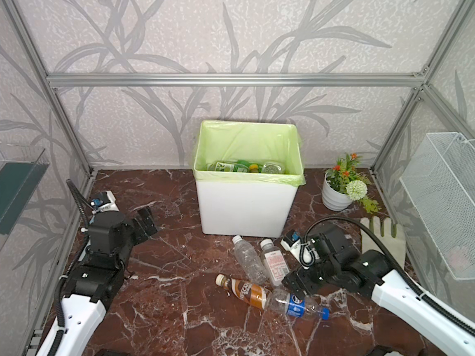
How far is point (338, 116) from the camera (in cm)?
111.4
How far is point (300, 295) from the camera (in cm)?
72.0
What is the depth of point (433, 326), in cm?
46.1
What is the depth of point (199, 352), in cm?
80.2
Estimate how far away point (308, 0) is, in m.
0.82
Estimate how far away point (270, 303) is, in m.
0.86
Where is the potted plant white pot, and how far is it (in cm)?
(344, 184), 100.5 cm
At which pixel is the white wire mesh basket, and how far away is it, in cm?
(471, 233), 79.2 cm
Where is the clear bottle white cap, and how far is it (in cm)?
(250, 263), 95.5 cm
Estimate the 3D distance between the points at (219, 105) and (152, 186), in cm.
40.3
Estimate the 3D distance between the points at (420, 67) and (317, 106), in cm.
32.6
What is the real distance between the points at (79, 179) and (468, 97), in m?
1.33
